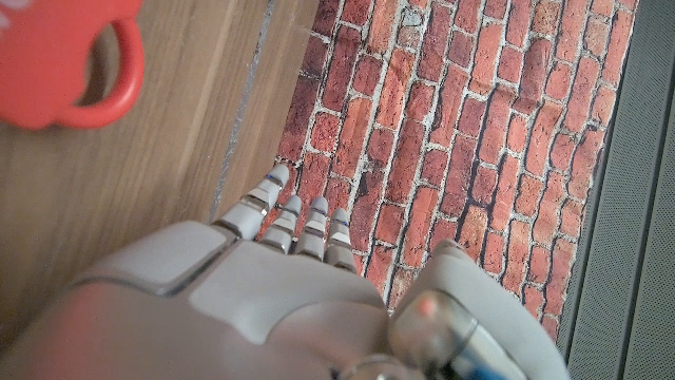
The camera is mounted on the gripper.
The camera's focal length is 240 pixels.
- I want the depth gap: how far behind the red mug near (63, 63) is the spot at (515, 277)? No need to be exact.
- 53 centimeters
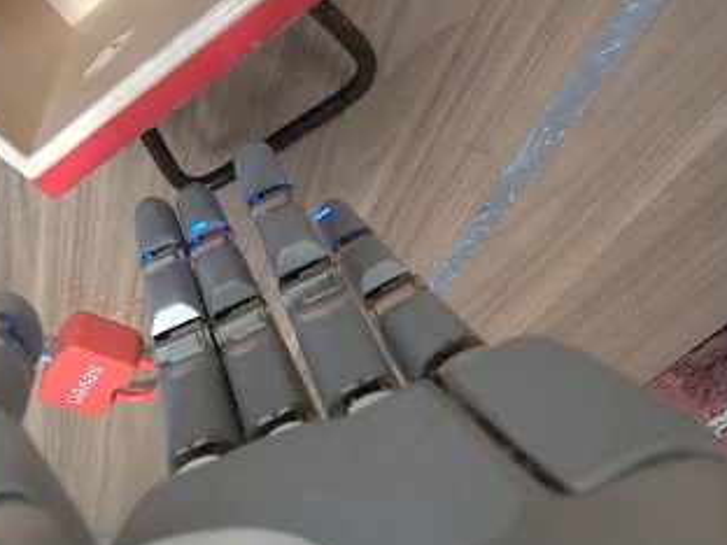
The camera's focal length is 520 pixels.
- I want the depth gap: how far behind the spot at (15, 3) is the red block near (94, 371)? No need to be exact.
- 13 centimeters
